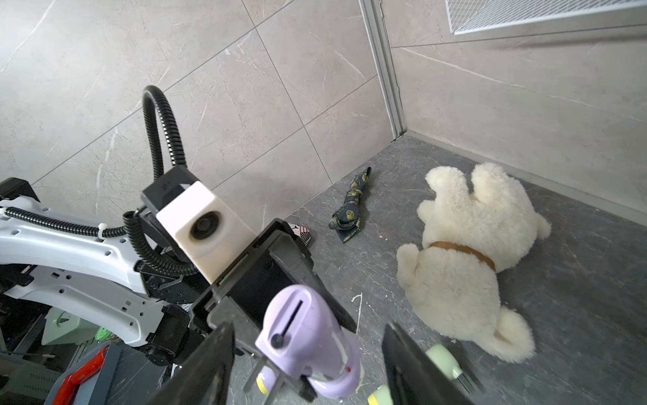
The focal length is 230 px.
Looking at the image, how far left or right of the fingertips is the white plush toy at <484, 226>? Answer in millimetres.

About 234 millimetres right, I think.

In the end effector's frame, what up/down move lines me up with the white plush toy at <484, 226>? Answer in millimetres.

Go 78 millimetres down.

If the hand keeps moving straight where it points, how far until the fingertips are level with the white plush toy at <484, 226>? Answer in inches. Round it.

Approx. 8 inches.

